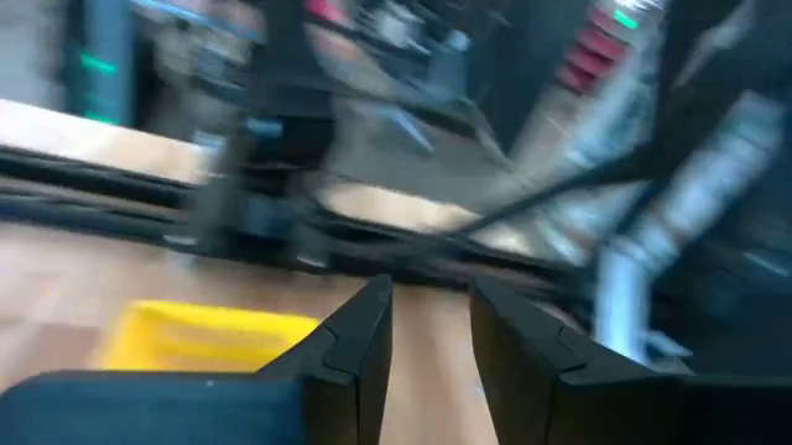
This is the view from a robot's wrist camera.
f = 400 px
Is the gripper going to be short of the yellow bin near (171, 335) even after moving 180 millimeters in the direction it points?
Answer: no
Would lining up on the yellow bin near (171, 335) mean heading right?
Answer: no
